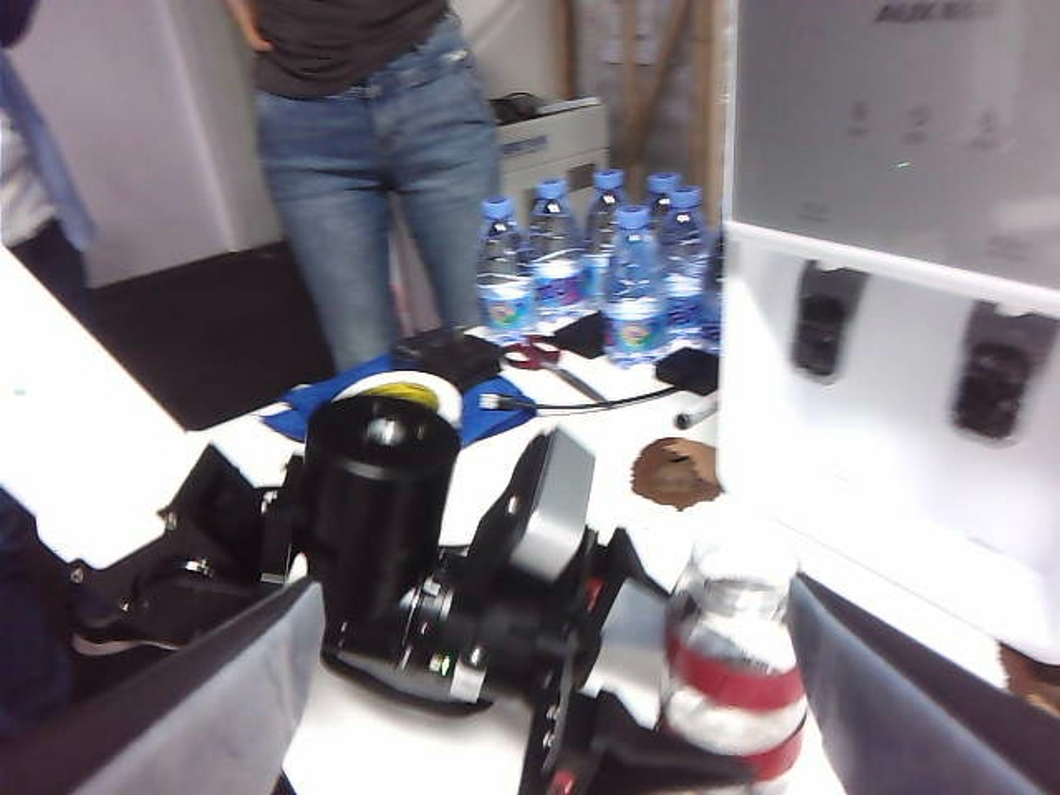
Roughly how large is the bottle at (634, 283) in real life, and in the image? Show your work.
True size ≈ 16.0 cm
Edges: (634, 206), (634, 363)
Size in pixels = 363 − 206 = 157 px
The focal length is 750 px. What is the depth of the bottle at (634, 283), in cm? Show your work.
Distance from the camera = focal length × true size / size in pixels = 750 × 16.0 / 157 = 76.4 cm
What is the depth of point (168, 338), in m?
2.928
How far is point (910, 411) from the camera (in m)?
0.486
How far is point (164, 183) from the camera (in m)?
3.108
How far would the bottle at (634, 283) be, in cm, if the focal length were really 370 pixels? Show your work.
Distance from the camera = focal length × true size / size in pixels = 370 × 16.0 / 157 = 37.7 cm
